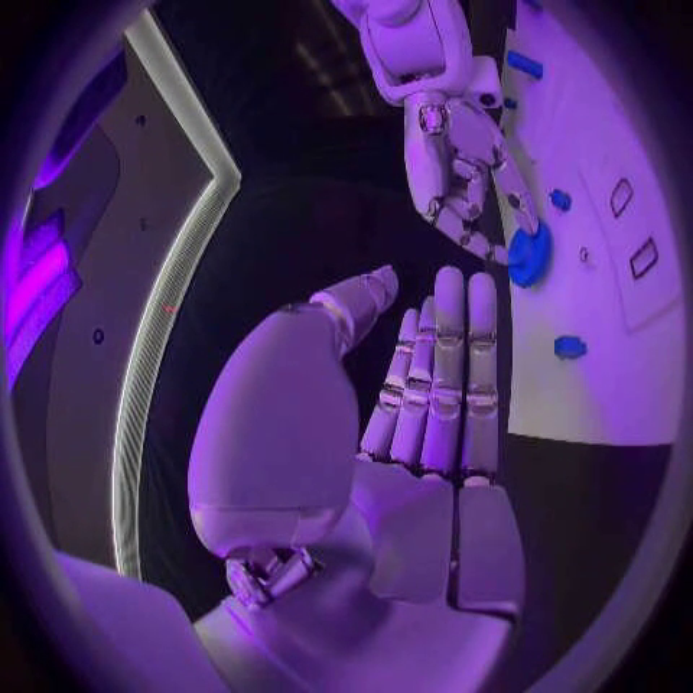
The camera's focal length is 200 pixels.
Measured from the camera, the point at (370, 152) is 87 cm away.
The point at (377, 175) appears at a camera distance of 83 cm.
The z-distance from the camera to the point at (520, 426) is 16 cm.
